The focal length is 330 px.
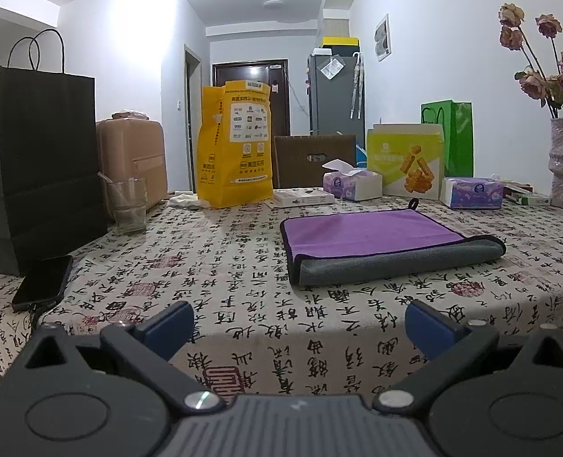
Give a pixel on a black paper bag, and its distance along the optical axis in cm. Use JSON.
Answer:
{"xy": [35, 167], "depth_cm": 41.1}

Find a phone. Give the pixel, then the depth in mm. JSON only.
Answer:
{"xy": [42, 288], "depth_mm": 337}

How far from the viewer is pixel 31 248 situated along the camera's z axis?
40.9 cm

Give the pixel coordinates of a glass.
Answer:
[127,203]

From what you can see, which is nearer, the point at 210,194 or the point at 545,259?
the point at 545,259

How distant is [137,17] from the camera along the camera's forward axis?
252.4cm

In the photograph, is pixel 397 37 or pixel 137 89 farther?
pixel 137 89

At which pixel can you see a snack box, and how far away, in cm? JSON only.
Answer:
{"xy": [409, 163], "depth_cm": 79.3}

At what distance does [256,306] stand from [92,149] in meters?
0.469

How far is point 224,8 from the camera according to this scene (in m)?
3.609

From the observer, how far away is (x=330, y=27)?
3.522 m

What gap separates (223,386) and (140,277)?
0.192 m

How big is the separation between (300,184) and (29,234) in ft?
4.187

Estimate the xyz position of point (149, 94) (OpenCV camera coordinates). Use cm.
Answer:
(-122.8, -122.5, 271.9)

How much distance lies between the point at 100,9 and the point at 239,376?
370.8 centimetres

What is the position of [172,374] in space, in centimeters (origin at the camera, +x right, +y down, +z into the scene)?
(-2.6, 3.4, 6.9)

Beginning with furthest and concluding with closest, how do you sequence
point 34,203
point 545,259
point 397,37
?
1. point 397,37
2. point 34,203
3. point 545,259

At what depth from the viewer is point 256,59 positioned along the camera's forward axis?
4.603m

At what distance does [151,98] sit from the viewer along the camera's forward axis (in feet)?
8.957

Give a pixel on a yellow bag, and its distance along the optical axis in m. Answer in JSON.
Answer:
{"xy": [236, 144], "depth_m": 0.751}

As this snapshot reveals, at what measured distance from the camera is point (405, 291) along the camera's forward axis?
0.329m

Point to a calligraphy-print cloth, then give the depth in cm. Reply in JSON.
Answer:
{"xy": [257, 281], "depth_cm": 38.0}

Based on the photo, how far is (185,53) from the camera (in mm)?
3462
